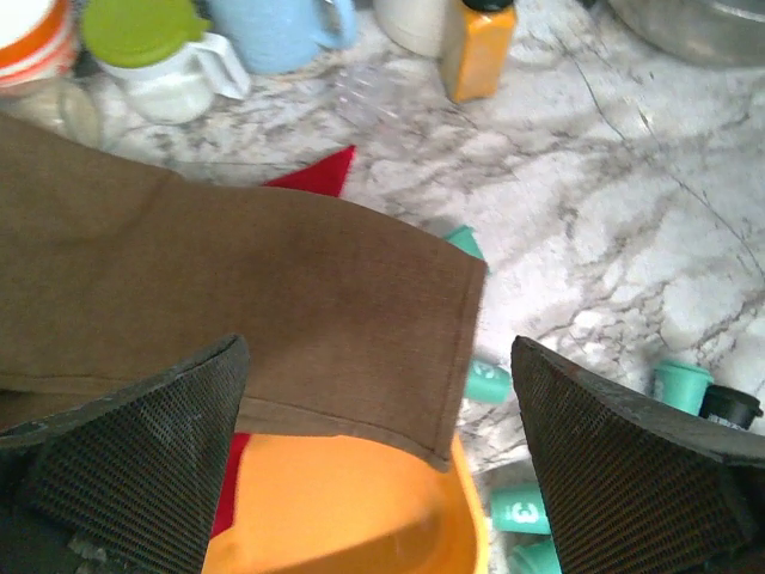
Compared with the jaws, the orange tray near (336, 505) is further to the left in the image.
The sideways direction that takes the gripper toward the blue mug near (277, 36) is left.
